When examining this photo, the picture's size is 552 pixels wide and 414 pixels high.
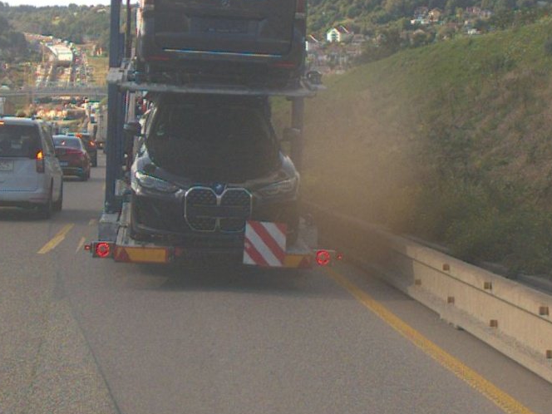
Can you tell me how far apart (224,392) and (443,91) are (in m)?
42.4

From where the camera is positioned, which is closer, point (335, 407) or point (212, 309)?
point (335, 407)

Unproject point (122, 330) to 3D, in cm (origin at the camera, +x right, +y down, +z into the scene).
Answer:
(-126, 96, 1104)

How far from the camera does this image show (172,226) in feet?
45.2

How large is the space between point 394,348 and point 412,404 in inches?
88.0

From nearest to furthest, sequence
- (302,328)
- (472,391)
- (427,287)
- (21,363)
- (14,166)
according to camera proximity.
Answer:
1. (472,391)
2. (21,363)
3. (302,328)
4. (427,287)
5. (14,166)

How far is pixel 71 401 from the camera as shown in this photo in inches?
312

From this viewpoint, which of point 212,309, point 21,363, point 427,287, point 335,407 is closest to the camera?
point 335,407

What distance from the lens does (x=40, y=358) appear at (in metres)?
9.40

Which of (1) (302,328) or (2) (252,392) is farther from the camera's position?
(1) (302,328)

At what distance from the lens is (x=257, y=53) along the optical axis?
559 inches

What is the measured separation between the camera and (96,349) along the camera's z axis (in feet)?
32.7

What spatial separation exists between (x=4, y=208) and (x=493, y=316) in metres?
15.2

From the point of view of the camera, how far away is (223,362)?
30.9 feet

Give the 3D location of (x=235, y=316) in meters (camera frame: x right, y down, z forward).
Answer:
(-0.36, 0.92, 11.94)

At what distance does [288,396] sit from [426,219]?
13581 mm

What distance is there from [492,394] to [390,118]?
151 feet

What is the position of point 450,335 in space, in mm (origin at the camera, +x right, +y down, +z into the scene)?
(1412, 994, 11069)

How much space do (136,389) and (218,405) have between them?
62cm

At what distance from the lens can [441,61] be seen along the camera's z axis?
6138cm

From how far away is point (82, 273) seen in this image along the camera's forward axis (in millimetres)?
15402

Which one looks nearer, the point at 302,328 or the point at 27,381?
the point at 27,381

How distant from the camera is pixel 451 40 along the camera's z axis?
6655 centimetres
